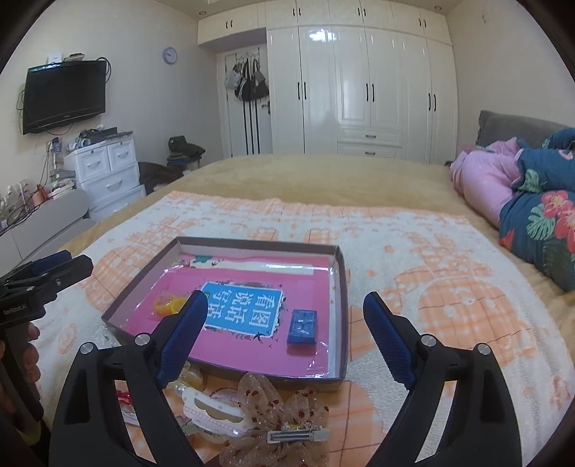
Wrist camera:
[request] Which is nearer to us in this shot, the surface at column 359, row 170 or the surface at column 166, row 231?
1) the surface at column 359, row 170
2) the surface at column 166, row 231
[reply] 2
[request] Which is nearer to us in this shot, the surface at column 160, row 272 or the surface at column 305, row 73?
1) the surface at column 160, row 272
2) the surface at column 305, row 73
[reply] 1
[request] Which is nearer to us in this shot, the surface at column 468, row 243 or the surface at column 423, row 149?
1) the surface at column 423, row 149
2) the surface at column 468, row 243
[reply] 2
